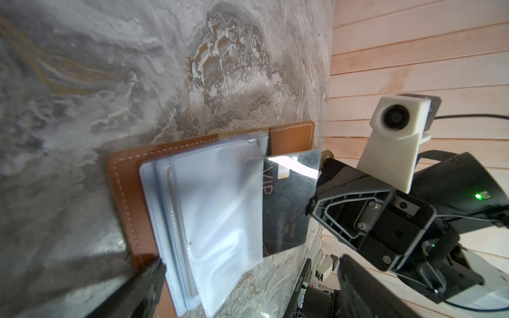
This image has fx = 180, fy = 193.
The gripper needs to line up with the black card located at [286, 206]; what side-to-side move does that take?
3.0 cm to the right
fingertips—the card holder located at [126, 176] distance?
7.1 cm
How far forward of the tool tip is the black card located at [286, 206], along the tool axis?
4.7 cm
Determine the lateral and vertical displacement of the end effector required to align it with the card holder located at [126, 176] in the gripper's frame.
5.2 cm to the left; 4.9 cm up
